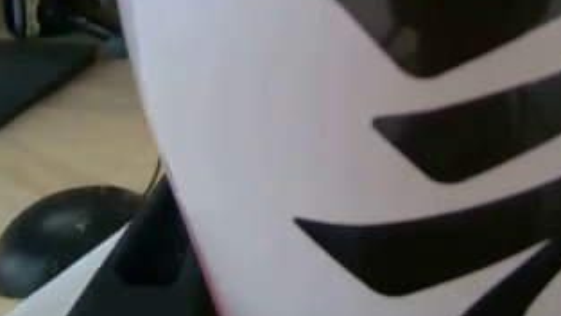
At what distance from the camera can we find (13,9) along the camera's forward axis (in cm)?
64.4

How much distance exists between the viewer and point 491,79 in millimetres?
48

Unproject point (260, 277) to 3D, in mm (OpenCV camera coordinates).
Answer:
(-2, 14, 68)

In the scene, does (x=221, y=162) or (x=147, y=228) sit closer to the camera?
(x=221, y=162)

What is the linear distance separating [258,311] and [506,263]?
3.0 cm

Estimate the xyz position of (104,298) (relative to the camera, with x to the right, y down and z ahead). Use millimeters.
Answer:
(-23, 19, 82)

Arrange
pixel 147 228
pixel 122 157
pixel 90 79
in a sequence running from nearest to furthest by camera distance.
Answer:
pixel 147 228 < pixel 122 157 < pixel 90 79

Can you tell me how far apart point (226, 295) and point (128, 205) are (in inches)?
11.25

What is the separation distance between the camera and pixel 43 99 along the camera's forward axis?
0.534 meters

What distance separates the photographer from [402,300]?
2.47 inches

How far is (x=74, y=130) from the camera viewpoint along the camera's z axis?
0.481 metres

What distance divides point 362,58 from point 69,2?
25.65 inches

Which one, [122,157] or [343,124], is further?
[122,157]

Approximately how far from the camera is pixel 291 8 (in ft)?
0.158

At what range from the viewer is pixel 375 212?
5.7 centimetres

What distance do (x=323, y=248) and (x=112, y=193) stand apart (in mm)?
314

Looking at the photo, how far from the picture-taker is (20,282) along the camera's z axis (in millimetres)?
302

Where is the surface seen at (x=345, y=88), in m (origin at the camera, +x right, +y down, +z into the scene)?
(0.006, -0.006, 0.050)

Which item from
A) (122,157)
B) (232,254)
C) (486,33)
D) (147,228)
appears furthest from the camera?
(122,157)

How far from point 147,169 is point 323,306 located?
36.8 cm

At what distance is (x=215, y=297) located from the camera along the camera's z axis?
8.2cm

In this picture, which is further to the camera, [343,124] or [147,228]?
[147,228]
